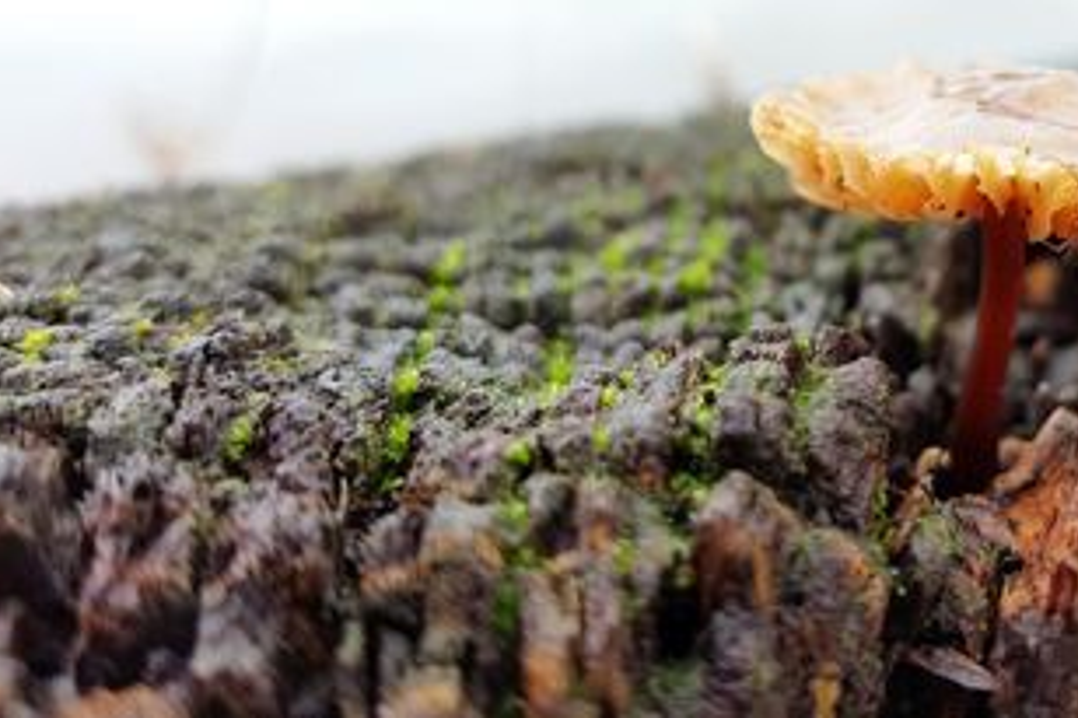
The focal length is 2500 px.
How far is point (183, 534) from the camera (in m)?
0.111
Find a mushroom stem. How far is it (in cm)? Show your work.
Location: (988, 351)
Edges: (967, 492), (1013, 204)
Span in pixels = √((1013 - 967)² + (492 - 204)²) = 292 px
Actual span ≈ 1.5 cm
Depth = focal length · actual span / span in pixels = 2500 · 1.5 / 292 = 12.8 cm
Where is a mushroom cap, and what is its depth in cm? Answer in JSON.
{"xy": [1048, 148], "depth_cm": 12.7}
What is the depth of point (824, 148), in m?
0.128
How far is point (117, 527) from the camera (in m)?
0.111
